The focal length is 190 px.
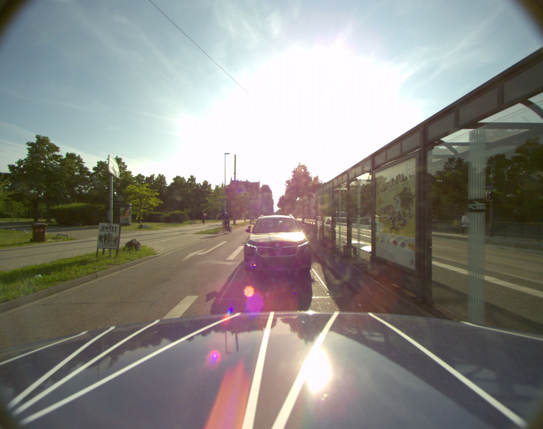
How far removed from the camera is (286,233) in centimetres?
652

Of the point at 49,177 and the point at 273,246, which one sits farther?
the point at 49,177

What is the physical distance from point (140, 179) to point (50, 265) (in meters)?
44.0

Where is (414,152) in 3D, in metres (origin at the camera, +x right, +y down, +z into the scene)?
(2.06, -0.93, 2.77)

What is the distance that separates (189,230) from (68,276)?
46.8ft

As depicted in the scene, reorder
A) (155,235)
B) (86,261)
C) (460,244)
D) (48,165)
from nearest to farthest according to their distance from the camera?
(86,261) → (460,244) → (155,235) → (48,165)

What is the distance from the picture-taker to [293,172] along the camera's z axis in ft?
56.8

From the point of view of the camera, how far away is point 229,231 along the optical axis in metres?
16.6

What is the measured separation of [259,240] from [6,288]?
18.7 feet

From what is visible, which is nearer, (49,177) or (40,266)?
(40,266)

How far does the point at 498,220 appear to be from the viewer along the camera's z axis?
67.4ft

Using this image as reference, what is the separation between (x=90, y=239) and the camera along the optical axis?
1154 cm

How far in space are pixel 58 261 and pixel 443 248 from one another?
16857 mm

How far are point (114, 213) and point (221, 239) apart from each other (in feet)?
51.7

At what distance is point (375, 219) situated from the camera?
12.7 ft

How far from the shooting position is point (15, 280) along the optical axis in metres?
4.50

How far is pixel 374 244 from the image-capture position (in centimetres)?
383

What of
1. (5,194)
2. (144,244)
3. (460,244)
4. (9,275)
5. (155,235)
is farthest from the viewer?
(5,194)

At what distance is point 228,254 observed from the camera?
331 inches

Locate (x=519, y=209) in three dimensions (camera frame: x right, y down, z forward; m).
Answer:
(24.97, -0.76, 19.32)

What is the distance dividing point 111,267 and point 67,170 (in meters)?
41.7

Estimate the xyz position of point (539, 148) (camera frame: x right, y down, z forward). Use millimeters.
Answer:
(3904, -993, 2794)

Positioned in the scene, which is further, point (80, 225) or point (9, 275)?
point (80, 225)
